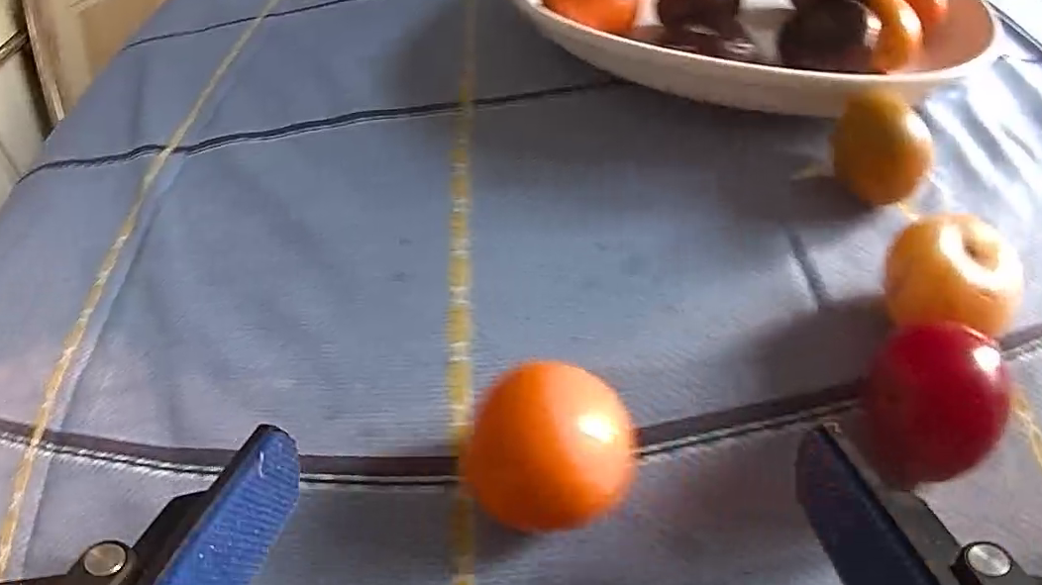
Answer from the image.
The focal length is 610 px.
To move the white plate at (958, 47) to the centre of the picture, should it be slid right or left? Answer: left
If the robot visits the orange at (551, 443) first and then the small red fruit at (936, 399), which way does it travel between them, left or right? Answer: right
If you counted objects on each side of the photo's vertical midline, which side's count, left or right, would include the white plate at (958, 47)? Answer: right
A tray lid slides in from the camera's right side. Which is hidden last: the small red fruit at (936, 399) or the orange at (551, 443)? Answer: the orange
